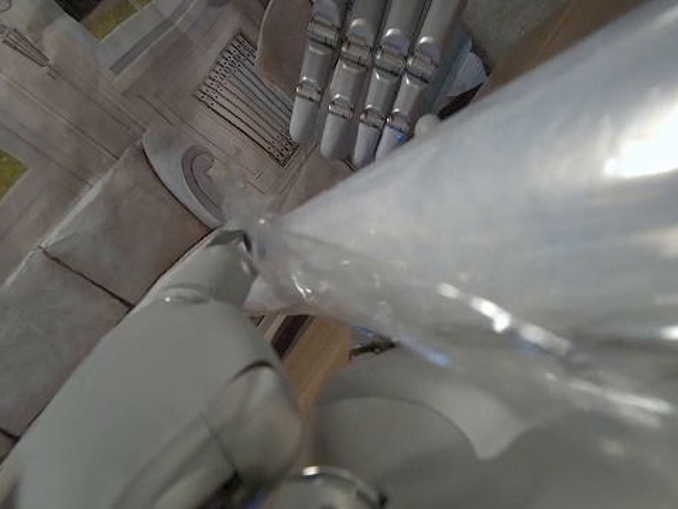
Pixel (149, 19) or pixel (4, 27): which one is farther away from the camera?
pixel (149, 19)
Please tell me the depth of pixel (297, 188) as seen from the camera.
~581 millimeters
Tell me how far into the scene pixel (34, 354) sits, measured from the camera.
~464 millimeters
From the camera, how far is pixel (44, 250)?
~483 millimeters
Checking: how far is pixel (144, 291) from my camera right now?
~512 millimeters
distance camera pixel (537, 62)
~474 millimeters
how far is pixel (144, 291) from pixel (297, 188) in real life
~289 millimeters
